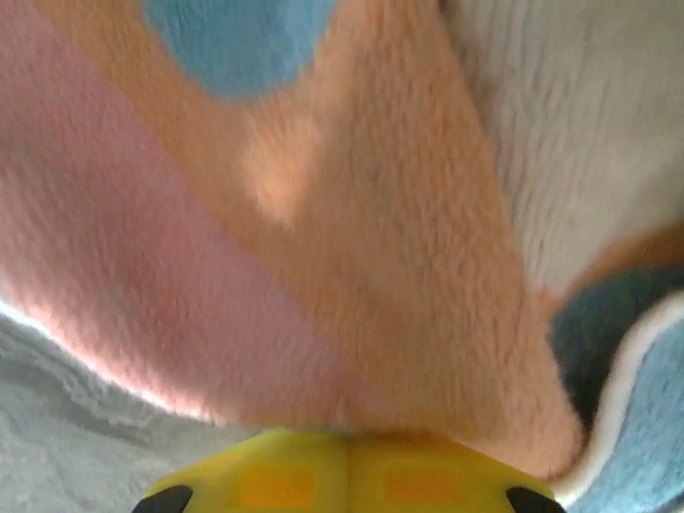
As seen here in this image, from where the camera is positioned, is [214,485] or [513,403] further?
[513,403]

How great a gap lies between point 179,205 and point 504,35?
5.4 centimetres

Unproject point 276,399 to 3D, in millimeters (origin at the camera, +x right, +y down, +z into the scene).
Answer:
(-11, 24, 85)

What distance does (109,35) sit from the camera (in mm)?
70

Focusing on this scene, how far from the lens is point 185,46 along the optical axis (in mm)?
72

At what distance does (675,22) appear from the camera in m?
0.07

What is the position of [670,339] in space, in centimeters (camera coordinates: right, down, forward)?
(5.4, 1.4, 8.3)

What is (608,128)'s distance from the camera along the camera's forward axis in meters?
0.07

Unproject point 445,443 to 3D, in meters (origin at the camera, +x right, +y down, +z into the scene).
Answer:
(0.016, 0.028, 0.077)

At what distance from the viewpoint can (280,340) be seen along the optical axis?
0.274 feet

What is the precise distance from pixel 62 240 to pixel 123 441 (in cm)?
3.9

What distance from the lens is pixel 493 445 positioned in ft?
0.28

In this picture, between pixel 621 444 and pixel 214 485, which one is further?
pixel 621 444

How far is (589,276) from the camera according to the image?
0.09m

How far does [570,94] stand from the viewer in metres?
0.07

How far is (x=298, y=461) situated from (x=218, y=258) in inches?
1.30

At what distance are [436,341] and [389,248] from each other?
0.69 inches

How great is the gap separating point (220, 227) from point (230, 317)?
0.01 metres

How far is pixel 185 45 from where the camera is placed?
0.07 meters
